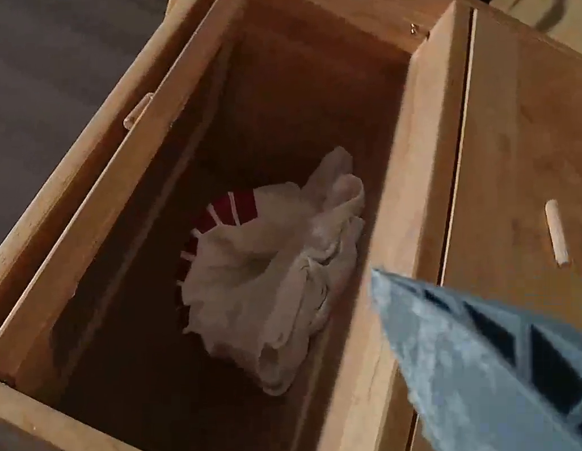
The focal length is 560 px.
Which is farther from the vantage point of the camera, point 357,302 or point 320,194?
point 320,194

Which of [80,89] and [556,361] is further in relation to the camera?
[80,89]

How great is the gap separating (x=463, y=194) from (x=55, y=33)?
1.345m

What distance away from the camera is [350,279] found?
37.5cm

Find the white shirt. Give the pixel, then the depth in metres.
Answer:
[281,277], 0.398 metres

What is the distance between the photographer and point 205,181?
65.6cm

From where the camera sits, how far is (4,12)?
4.370 feet

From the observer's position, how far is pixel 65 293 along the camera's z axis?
272 millimetres

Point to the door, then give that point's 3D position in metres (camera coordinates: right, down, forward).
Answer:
(124, 190), at (-0.094, -0.018, 0.309)

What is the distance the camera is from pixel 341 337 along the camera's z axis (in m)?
0.343

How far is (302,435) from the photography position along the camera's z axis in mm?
328

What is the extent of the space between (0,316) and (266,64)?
34.2cm

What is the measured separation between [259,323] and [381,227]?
101 mm

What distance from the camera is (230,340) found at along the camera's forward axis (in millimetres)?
391

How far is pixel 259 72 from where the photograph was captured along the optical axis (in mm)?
532

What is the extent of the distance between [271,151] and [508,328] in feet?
1.738

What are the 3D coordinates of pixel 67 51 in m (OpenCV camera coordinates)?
(-0.577, -0.447, 1.337)

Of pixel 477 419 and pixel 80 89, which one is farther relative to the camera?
pixel 80 89

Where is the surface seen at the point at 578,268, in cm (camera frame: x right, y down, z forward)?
(16.3, 2.6, 33.0)
